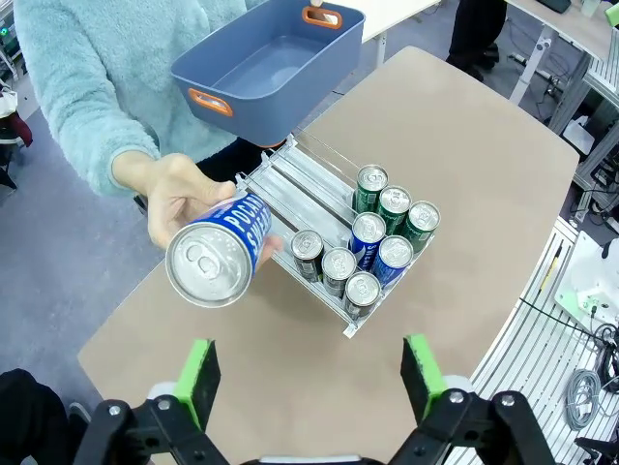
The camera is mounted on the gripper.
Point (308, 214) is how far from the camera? 686 millimetres
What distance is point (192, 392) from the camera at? 107 millimetres
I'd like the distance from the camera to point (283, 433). 530 millimetres
